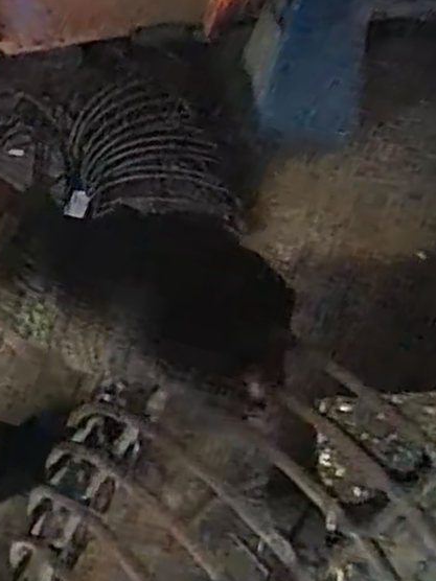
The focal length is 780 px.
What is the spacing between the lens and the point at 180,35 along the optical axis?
1.188m

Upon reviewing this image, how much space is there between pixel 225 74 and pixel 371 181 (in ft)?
1.050

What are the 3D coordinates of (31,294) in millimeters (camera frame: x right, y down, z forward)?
(-78, 1, 324)

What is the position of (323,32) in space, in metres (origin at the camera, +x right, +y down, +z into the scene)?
(0.148, -0.362, 1.074)

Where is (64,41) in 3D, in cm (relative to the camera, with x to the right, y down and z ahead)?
(-24.8, -40.3, 121.7)

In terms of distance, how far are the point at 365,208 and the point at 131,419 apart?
1047 millimetres

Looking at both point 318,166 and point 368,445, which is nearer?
point 368,445

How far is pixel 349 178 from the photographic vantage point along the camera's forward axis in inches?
51.33

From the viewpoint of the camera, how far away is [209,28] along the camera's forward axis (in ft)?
3.919

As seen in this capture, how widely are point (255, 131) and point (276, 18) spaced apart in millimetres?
213

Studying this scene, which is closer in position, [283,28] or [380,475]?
[380,475]

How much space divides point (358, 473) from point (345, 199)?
41.35 inches

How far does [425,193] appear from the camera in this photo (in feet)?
4.363

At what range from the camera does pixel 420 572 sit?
289 millimetres

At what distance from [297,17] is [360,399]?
86.2cm

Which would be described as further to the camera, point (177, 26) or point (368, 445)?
point (177, 26)

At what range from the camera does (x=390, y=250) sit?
1316mm

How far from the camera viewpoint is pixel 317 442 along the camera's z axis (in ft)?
0.961

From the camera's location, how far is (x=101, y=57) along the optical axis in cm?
124.2

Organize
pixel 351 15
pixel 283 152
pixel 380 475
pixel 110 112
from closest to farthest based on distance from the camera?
pixel 380 475
pixel 351 15
pixel 110 112
pixel 283 152

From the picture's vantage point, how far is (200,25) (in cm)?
118.6

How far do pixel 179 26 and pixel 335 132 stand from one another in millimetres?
300

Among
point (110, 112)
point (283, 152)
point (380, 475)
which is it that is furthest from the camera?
point (283, 152)
